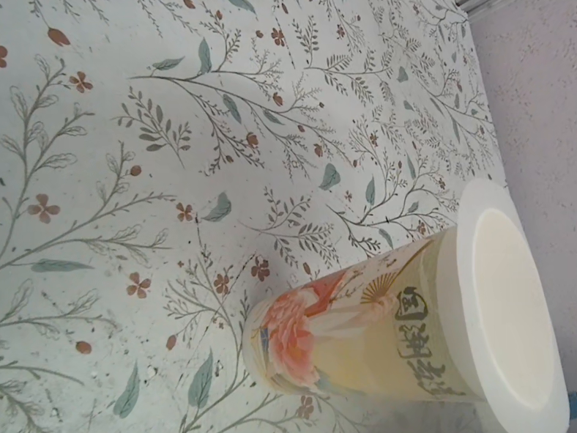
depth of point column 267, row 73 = 39.8 cm.
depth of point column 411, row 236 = 48.1 cm.
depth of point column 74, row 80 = 28.6 cm.
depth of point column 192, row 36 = 35.3 cm.
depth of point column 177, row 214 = 31.1 cm.
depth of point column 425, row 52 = 61.9 cm.
